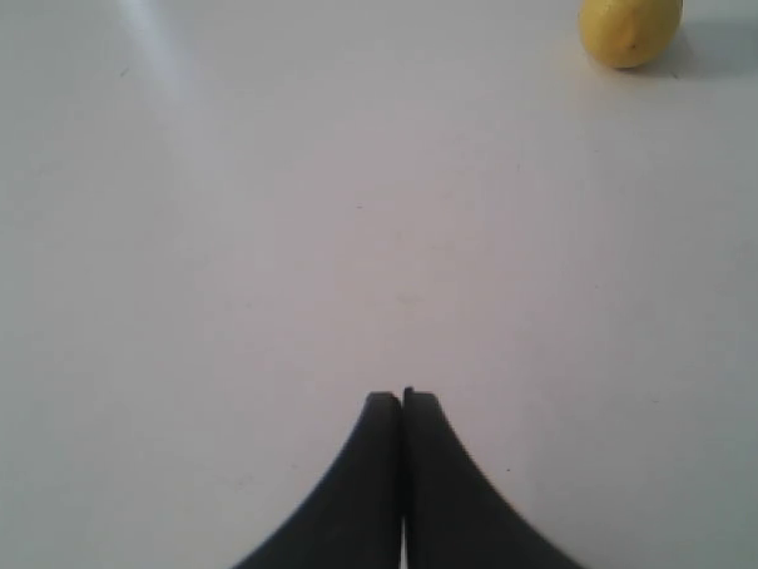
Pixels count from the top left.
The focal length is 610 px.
Q1. The lemon sideways from the fingers: how far in cm? Format: JSON Positive means right.
A1. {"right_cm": 12.8}

Q2. Teleop check — nudging the hand 40 cm forward, would it still be short of the lemon? Format: JSON
A2. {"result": false}

Q3. Check the wrist cam and decide if the hand goes up or down to aim at the lemon. Format: JSON
A3. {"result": "up"}

